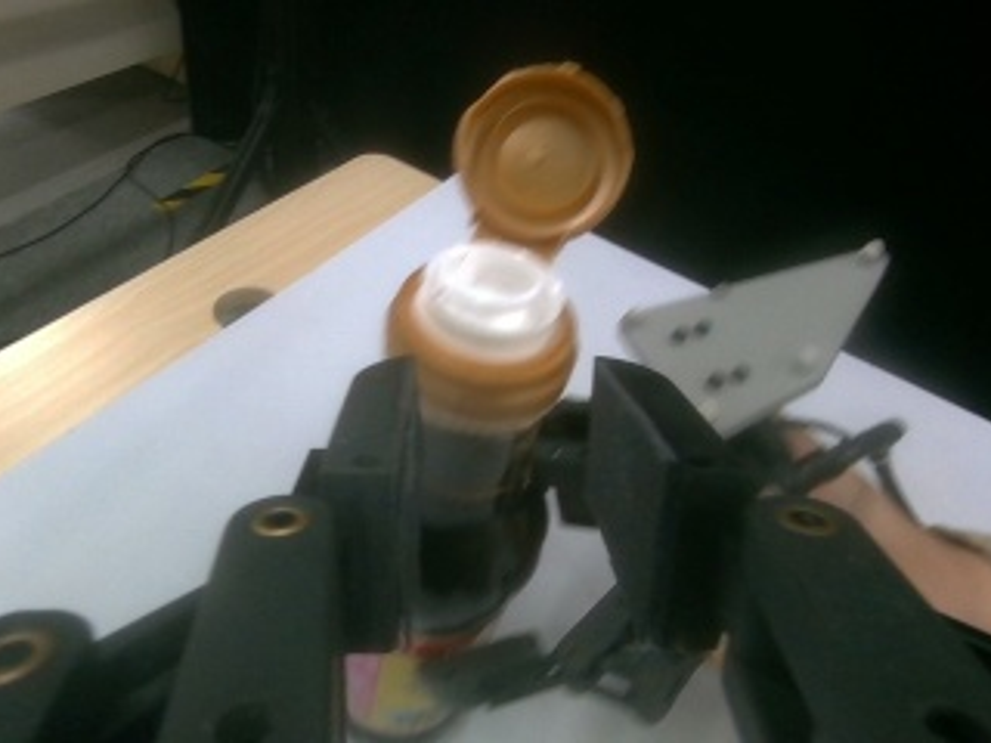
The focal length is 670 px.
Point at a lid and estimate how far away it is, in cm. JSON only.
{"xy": [552, 156], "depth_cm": 14.3}
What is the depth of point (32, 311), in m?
1.359
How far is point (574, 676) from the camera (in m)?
0.205
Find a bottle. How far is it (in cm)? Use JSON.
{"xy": [481, 320], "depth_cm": 13.1}
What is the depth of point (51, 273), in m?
1.432
